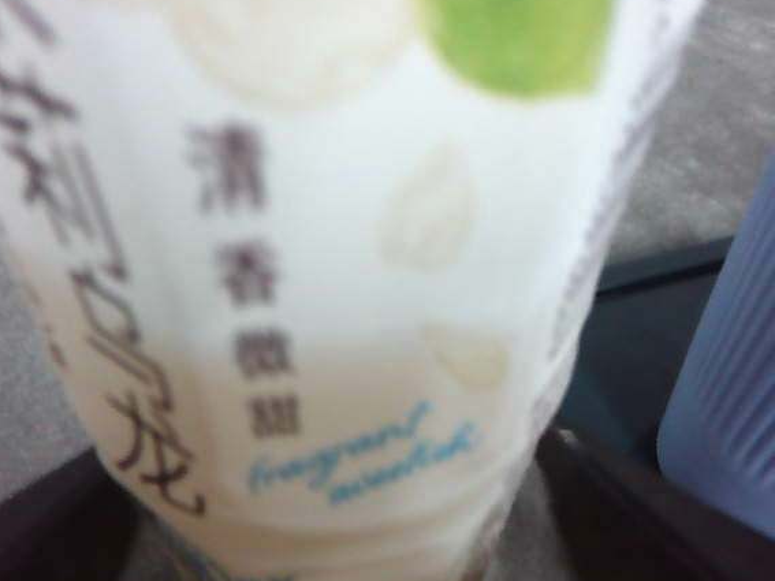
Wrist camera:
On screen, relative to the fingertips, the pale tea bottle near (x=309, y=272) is higher.
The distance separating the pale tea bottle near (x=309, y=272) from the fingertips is 3.4 in.
